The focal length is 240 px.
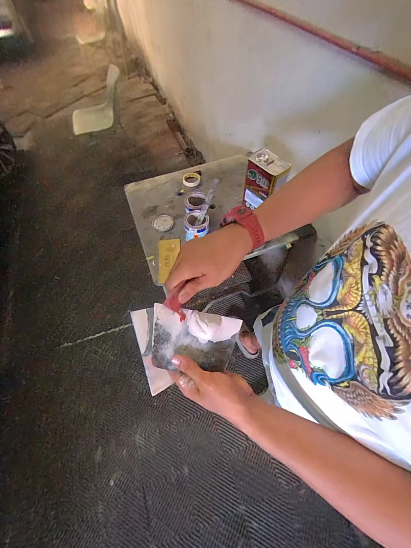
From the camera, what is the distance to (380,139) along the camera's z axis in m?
0.306

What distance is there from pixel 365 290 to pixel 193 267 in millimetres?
222

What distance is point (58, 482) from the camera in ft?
3.849

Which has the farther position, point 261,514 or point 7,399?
point 7,399

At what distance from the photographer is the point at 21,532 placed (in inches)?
40.38

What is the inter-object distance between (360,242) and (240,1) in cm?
136.0

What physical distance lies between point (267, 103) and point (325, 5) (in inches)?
12.81

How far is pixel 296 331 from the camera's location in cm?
37.6

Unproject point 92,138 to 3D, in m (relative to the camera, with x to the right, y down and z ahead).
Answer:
(-0.970, -1.166, 2.055)

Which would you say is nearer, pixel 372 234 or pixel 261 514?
pixel 372 234

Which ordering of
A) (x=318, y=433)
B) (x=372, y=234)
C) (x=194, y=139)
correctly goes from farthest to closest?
(x=194, y=139)
(x=318, y=433)
(x=372, y=234)

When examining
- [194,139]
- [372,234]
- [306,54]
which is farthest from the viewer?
[194,139]

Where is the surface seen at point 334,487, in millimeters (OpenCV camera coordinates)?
(153, 253, 283)

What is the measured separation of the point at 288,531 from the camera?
108.8 cm

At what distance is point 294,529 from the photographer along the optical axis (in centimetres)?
107.5

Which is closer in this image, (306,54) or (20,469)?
(306,54)

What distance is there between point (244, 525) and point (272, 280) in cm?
124.5

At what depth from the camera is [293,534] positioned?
1064 mm

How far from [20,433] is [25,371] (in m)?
0.293

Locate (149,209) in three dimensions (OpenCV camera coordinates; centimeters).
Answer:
(-27.5, -31.6, 117.8)

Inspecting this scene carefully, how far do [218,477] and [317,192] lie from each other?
136.4cm

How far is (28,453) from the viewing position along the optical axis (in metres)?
1.174

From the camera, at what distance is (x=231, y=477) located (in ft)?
3.826
